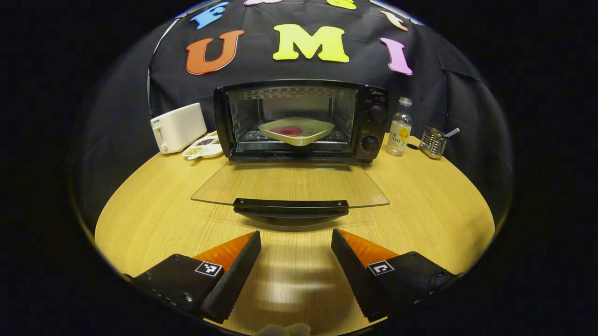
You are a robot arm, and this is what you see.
Query: depth of the divided dish @ 203,145
I need it in cm. Leave out the unit.
Result: 35.8
Query: Between point 243,74 and the bottle @ 399,127, what's the distance? I need it in cm. Leave out the unit.
Result: 60.2
Query: Is the toaster @ 179,127 at less than 60 cm from the camera?
Result: Yes.
Query: I need to know if point 217,117 is closer than 10 cm to the camera.
Result: No.
